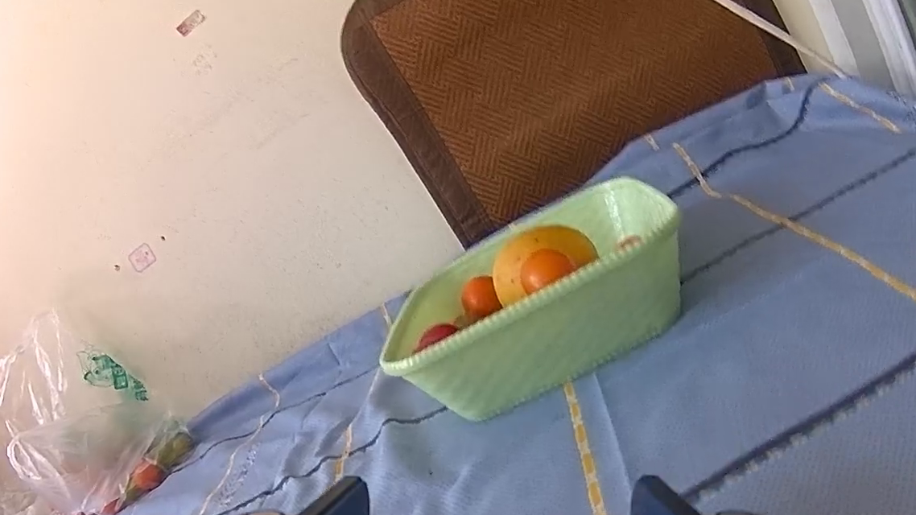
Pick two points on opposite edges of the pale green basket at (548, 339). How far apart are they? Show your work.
Physical span ≈ 15.0 cm
Edge pixels: (403, 377), (677, 229)
Span in pixels = √((677 − 403)² + (377 − 229)²) = 311 px
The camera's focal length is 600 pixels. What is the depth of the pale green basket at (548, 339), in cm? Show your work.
Depth = focal length × physical span ÷ span in pixels = 600 × 15.0 ÷ 311 = 28.9 cm
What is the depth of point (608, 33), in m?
0.483
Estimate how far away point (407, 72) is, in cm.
49.0
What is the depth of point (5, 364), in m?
0.499
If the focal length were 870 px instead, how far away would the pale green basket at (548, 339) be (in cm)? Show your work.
Depth = focal length × physical span ÷ span in pixels = 870 × 15.0 ÷ 311 = 42.0 cm
